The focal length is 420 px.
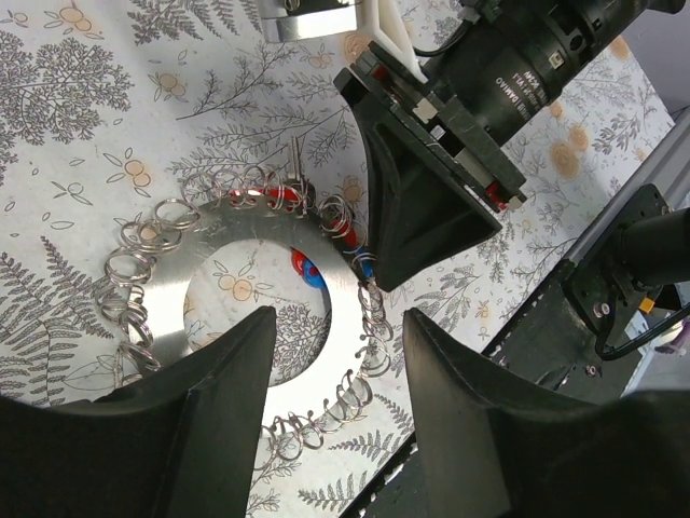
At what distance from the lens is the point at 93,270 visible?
21.6cm

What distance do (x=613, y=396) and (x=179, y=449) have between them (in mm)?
397

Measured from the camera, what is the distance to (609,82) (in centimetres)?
47.5

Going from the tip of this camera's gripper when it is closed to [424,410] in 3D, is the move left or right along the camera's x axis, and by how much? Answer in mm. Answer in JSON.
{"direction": "right", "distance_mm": 25}

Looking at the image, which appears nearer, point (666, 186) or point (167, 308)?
point (167, 308)

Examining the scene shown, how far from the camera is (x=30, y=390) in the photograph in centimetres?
19.4

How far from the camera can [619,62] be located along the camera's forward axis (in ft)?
1.62

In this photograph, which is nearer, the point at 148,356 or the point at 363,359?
the point at 148,356

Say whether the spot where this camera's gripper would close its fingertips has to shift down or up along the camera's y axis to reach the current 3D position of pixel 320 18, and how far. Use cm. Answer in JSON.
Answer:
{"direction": "up", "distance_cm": 11.1}

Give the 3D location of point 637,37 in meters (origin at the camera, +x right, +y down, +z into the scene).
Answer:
(0.389, -0.305, 0.556)

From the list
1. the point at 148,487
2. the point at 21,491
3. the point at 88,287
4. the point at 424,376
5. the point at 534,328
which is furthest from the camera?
the point at 534,328

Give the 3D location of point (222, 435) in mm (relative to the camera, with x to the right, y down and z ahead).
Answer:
(-27, 37, 90)

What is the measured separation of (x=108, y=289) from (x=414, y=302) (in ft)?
0.62

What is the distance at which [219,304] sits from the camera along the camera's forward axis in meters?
0.24

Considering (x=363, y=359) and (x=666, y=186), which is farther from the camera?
(x=666, y=186)

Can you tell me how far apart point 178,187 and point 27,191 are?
0.238ft

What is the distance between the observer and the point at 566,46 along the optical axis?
0.578 feet

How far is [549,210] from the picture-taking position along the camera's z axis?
381mm

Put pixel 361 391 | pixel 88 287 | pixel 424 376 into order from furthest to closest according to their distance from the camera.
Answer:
pixel 361 391, pixel 88 287, pixel 424 376

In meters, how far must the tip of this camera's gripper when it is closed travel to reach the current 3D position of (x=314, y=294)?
0.12

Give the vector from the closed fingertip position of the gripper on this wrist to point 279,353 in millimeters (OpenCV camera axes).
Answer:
(-36, 34, 99)

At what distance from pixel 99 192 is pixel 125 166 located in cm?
2.0

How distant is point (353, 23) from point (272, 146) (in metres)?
0.12

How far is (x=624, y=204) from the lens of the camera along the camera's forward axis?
1.414 feet

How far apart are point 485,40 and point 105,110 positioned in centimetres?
20.5

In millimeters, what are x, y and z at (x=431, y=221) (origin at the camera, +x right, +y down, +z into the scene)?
(46, -23, 230)

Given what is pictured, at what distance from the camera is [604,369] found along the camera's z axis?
1.177 ft
